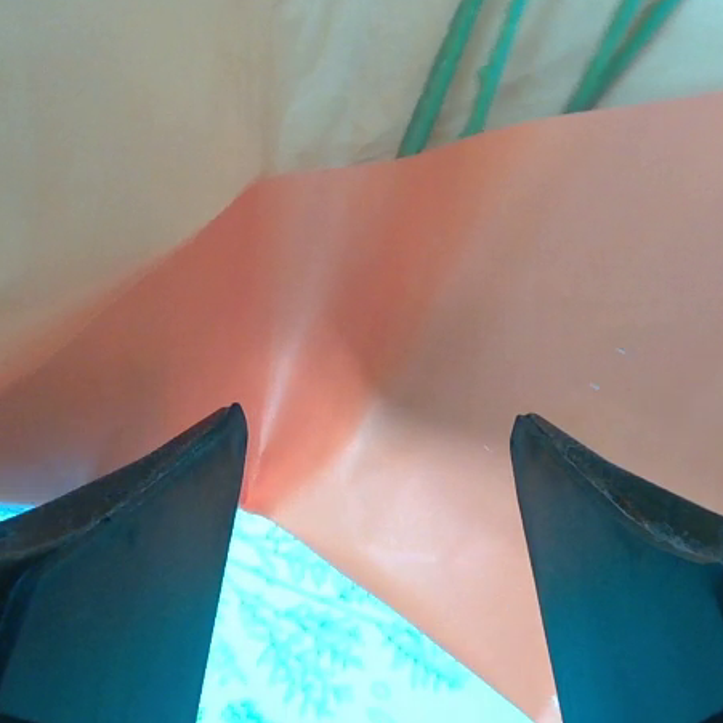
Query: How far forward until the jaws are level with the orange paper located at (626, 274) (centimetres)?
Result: 5.6 centimeters.
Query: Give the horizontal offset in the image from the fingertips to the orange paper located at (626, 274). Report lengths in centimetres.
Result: Right: 7.3 centimeters.
